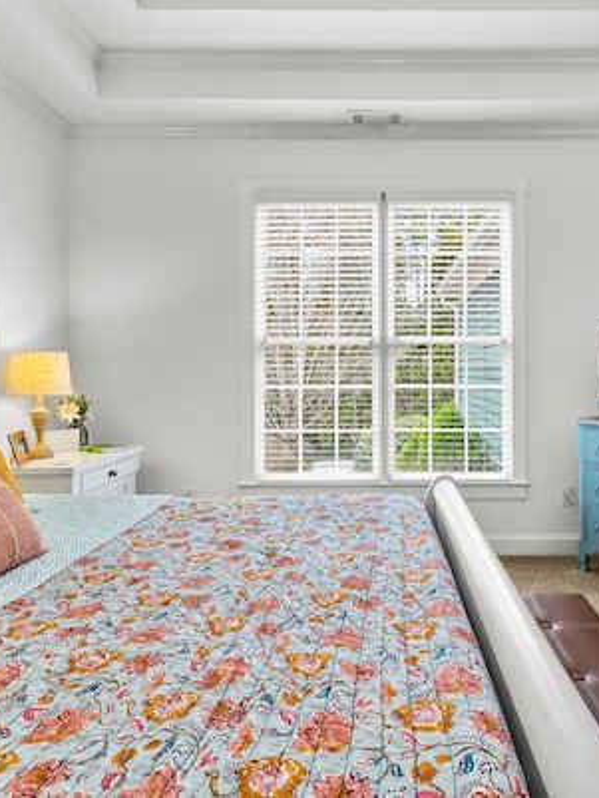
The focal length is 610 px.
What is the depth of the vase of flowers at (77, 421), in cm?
332.1
